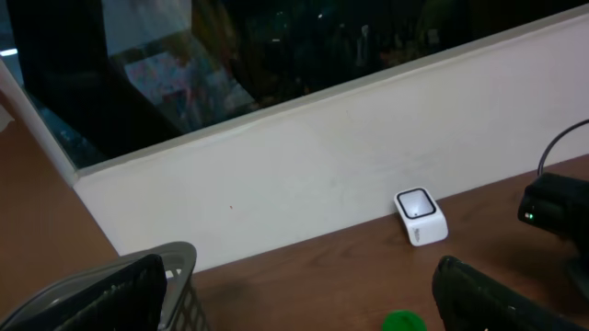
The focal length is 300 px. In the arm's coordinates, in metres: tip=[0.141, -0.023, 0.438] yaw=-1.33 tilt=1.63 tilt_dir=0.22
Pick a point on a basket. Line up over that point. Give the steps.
Basket: pixel (182, 317)
Where the gripper would land: below the picture
Gap right in the picture ~ -0.218 m
Gap up in the picture ~ 0.207 m
Picture right, in the arm's axes = (cos(yaw), sin(yaw)) = (cos(-1.33), sin(-1.33)) = (0.238, -0.971)
Picture up, in the arm's axes = (-sin(yaw), cos(yaw)) = (0.971, 0.238)
Move = gap right * picture right + gap up * picture up = -0.218 * (0.238, -0.971) + 0.207 * (0.971, 0.238) = (0.149, 0.261) m
Target = tip + move = (0.141, -0.023) + (0.149, 0.261) = (0.290, 0.238) m
Length of the move = sqrt(0.149**2 + 0.261**2) = 0.301 m
Lined up already (within 0.02 m)? 0.301 >= 0.02, so no
